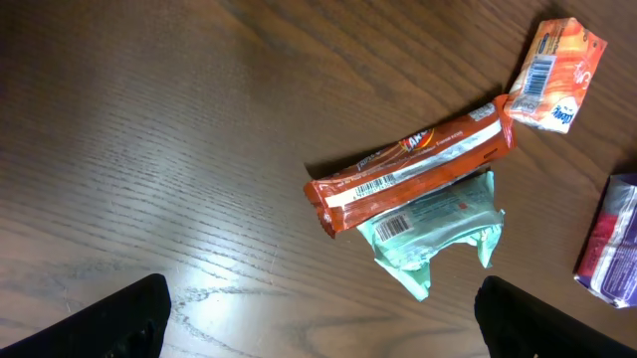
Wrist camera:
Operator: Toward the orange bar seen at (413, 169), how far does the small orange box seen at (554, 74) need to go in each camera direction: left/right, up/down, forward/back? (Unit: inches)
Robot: left 3.9, down 2.7 and forward 0.5
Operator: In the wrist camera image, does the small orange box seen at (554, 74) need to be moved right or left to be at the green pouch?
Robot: left
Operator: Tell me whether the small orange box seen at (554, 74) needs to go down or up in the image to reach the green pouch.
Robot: down
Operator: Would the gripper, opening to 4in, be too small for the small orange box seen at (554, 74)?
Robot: no
